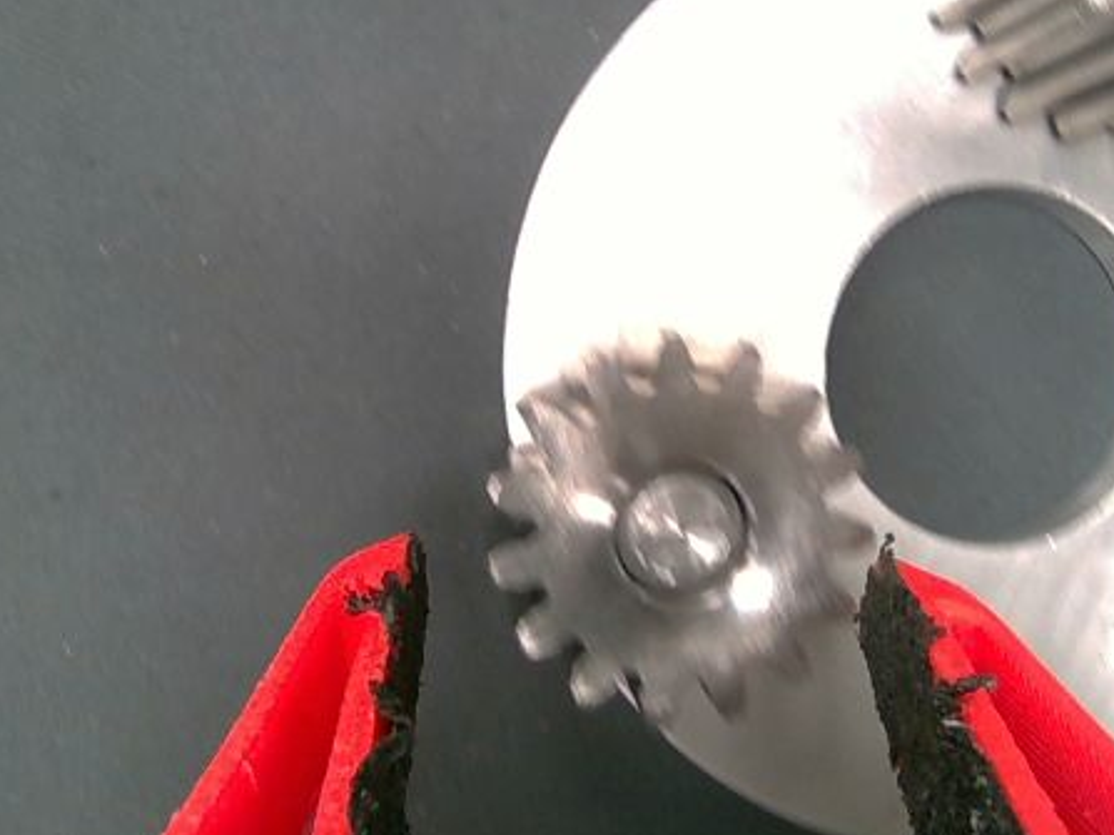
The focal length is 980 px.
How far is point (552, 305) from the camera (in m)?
0.13
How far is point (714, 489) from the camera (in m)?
0.10
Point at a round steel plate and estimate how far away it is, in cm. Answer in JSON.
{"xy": [738, 213], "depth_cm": 13.4}
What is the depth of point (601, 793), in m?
0.14
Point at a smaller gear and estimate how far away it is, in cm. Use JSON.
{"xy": [676, 527], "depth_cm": 10.2}
